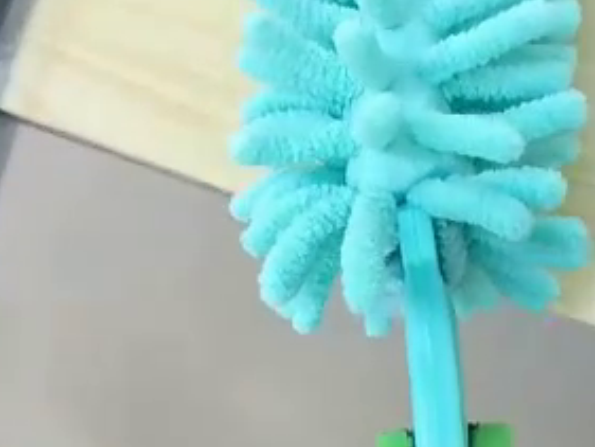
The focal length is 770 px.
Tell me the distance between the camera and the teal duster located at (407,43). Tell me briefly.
Close to 14.8 cm.

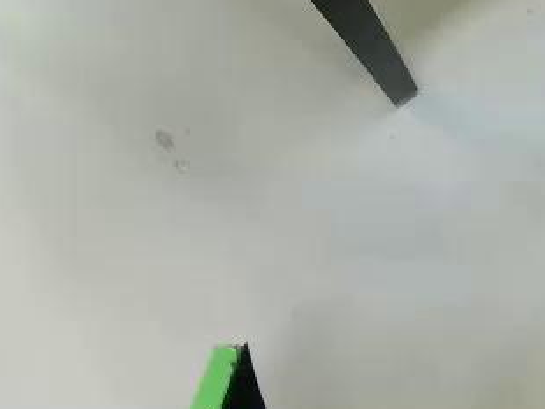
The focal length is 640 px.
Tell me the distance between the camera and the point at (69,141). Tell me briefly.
Close to 28.9 cm.

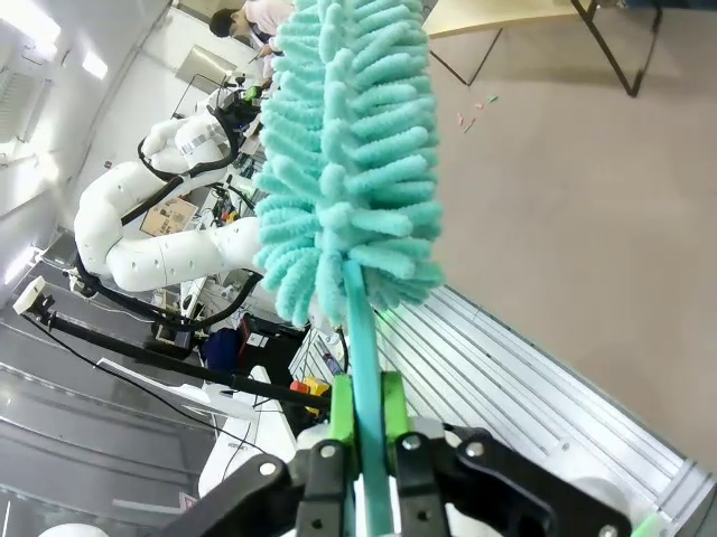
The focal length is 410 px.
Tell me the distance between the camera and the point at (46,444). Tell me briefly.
Close to 224.9 cm.

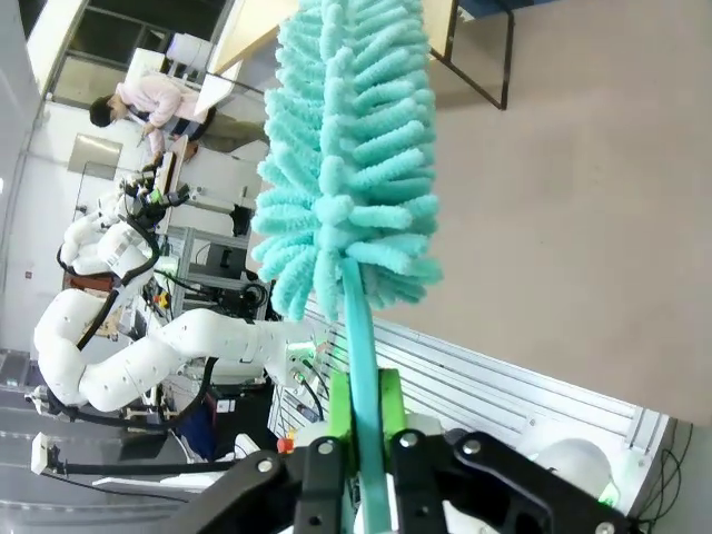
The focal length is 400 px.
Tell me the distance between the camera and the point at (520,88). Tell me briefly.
Close to 55.6 cm.

